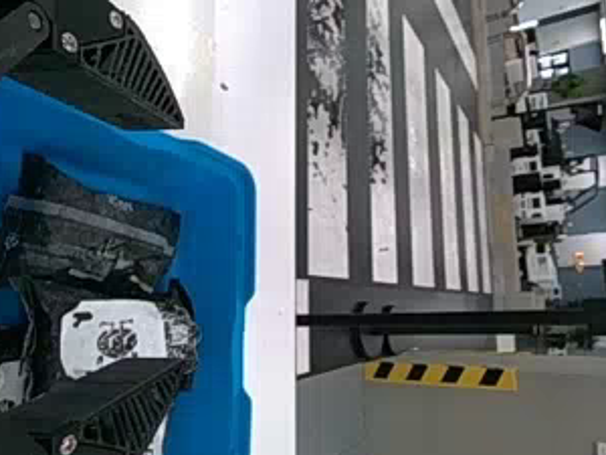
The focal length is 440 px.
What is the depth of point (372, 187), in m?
2.780
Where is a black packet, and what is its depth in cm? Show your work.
Position in the image: (79, 235)
Opposite edges: (2, 217), (158, 282)
Size in pixels = √((158 - 2)² + (282 - 217)²) = 169 px
Physical size ≈ 11.5 cm
Depth = focal length · physical size / size in pixels = 440 · 11.5 / 169 = 29.9 cm
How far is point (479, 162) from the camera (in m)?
6.317
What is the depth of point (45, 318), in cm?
26.5
